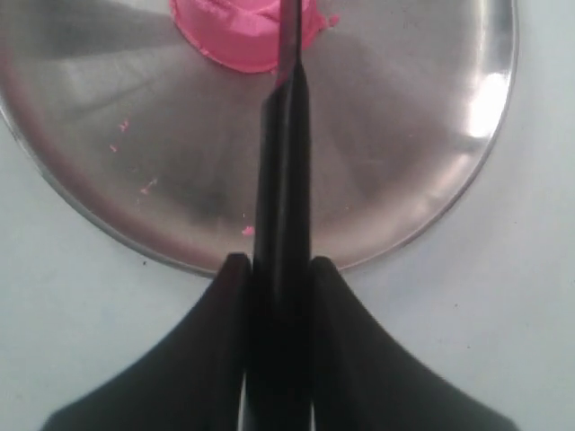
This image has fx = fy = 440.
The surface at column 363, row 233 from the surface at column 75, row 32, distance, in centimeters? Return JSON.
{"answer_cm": 16.9}
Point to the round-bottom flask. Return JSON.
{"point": null}
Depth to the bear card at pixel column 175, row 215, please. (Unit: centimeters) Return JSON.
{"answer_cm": null}
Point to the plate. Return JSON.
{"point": [404, 136]}
